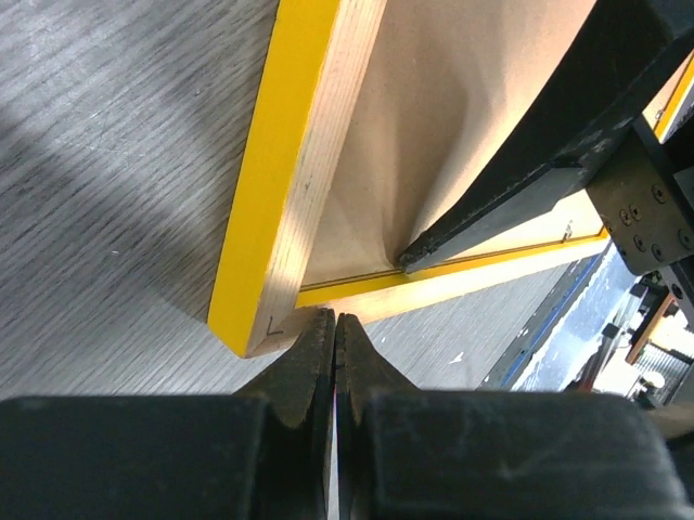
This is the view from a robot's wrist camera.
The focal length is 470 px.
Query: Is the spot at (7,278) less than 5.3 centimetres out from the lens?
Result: no
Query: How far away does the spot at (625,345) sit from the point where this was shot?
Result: about 114.1 centimetres
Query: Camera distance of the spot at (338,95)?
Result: about 11.1 centimetres
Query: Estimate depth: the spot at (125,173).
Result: about 10.3 centimetres
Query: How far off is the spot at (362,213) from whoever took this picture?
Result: about 15.9 centimetres
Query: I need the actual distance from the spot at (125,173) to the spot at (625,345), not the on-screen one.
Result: about 128.7 centimetres
